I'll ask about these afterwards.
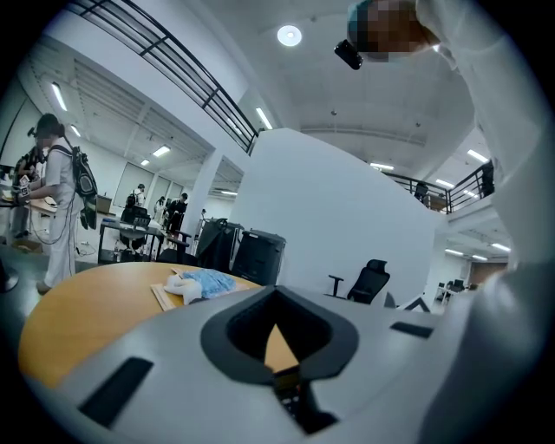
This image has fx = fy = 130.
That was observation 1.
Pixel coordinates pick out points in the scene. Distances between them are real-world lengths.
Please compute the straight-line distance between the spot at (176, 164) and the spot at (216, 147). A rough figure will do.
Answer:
2.4 m
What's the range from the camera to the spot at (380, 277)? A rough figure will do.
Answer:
1.3 m
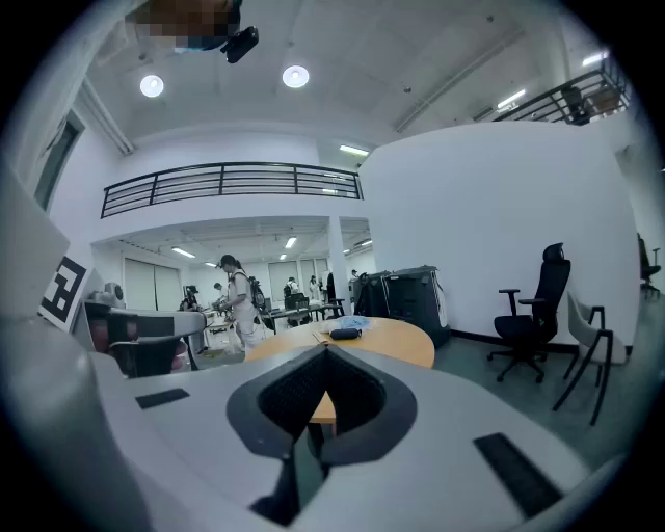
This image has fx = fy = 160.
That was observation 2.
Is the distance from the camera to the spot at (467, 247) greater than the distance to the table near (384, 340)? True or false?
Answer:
true
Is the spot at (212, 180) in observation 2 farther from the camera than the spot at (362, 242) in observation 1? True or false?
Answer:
true
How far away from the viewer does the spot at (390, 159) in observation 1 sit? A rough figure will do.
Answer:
4.2 m
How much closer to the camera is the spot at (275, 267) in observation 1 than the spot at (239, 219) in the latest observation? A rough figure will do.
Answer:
0.7 m
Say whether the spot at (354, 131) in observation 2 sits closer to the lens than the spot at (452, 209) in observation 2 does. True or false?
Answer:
false
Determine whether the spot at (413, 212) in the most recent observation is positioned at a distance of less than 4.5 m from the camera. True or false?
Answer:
true
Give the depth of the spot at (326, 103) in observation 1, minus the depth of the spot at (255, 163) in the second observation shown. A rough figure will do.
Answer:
0.6 m
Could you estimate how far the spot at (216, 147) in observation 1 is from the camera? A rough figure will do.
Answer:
2.1 m
